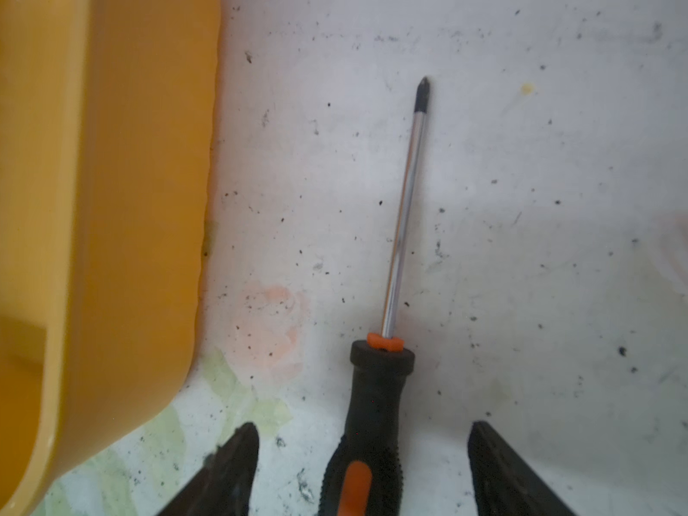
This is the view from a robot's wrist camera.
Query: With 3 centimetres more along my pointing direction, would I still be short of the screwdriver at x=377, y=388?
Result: No.
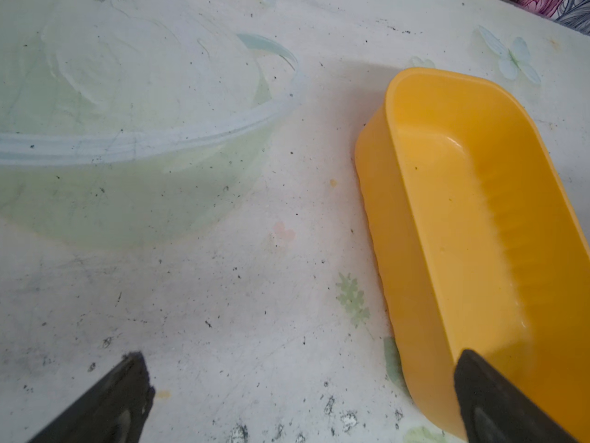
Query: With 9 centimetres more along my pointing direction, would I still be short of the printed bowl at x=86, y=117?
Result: Yes.
